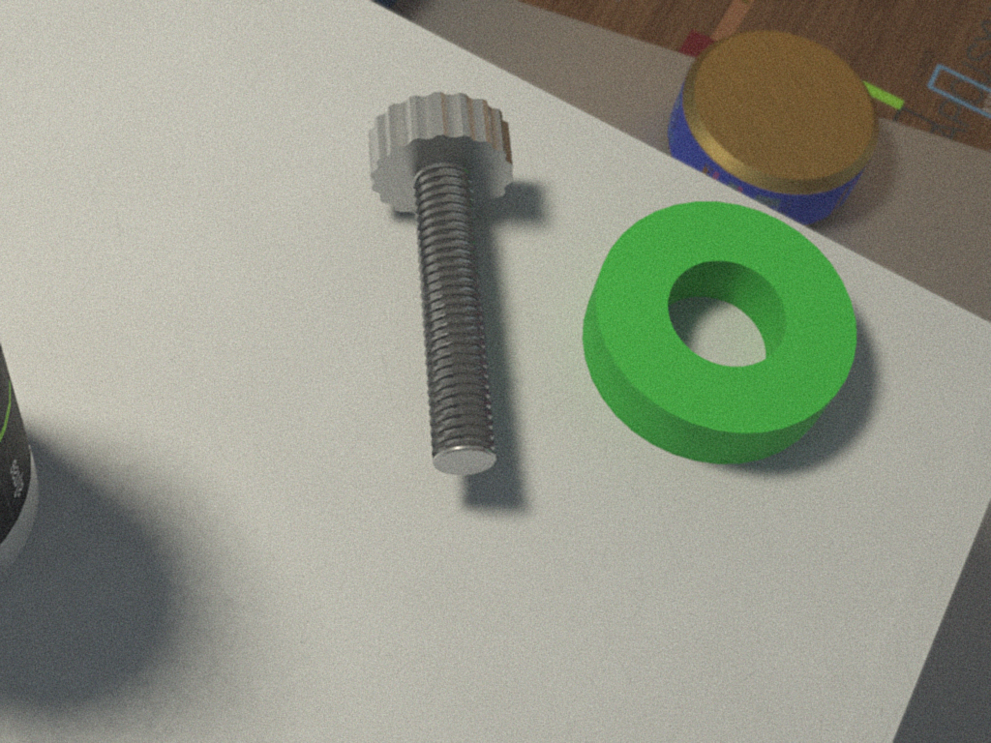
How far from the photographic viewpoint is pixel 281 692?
36.2 centimetres

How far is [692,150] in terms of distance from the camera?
0.65m

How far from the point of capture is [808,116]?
0.65m

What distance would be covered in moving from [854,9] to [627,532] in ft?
1.37

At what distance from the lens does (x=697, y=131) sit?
639 millimetres

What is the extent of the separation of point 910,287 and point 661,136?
9.88 inches

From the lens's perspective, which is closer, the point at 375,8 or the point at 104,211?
the point at 104,211

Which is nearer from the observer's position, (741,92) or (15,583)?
(15,583)

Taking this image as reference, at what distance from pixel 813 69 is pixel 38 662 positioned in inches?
17.05

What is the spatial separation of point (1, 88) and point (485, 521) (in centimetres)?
18.2

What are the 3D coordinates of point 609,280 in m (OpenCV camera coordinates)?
(0.030, -0.024, 0.406)

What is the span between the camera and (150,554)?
37.3 centimetres

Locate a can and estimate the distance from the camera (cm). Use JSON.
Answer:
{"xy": [775, 122], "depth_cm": 64.4}

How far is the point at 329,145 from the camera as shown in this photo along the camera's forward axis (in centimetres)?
43.7

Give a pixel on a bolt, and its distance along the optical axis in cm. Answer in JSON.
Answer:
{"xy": [444, 185], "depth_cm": 40.3}

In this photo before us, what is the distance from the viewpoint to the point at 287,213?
424 mm

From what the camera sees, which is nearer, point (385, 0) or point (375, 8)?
point (375, 8)

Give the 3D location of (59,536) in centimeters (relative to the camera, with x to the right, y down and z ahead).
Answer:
(-10.4, 4.0, 37.2)

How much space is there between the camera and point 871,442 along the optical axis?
416 mm
